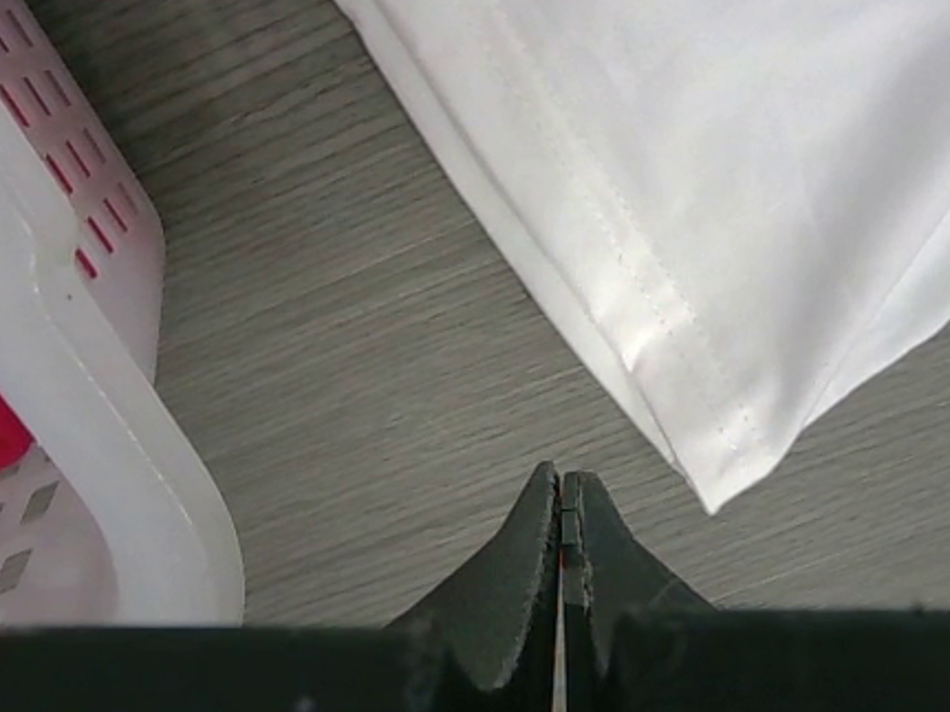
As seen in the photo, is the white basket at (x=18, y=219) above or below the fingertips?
Above.
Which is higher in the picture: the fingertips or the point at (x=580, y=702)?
The fingertips.
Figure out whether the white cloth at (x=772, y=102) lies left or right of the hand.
Right.
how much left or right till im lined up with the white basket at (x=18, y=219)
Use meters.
Left 0.048 meters.
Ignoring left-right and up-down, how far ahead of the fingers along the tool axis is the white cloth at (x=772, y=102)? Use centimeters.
About 7.6 centimeters.
